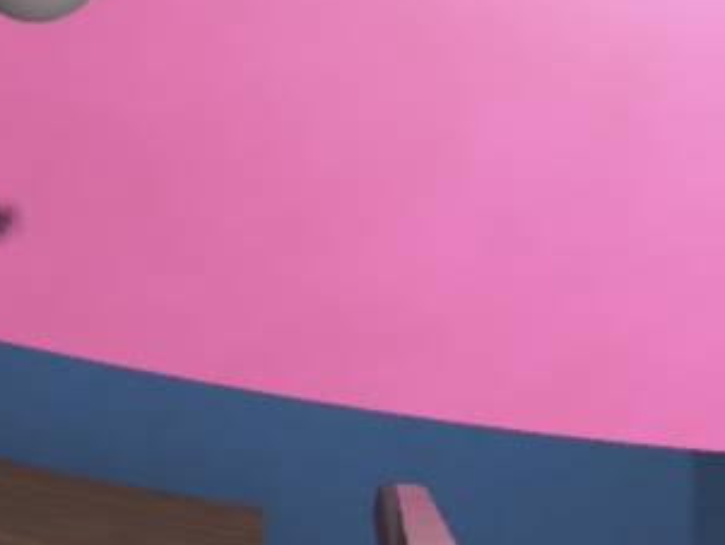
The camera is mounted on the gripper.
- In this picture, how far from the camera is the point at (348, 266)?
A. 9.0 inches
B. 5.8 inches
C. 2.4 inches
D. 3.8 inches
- A
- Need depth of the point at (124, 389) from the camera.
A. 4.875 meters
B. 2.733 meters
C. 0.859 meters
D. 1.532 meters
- D
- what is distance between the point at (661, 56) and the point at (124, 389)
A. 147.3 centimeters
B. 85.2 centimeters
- A
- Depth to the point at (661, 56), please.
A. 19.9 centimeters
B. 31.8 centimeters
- A
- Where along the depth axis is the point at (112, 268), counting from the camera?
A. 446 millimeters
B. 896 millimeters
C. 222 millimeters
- C
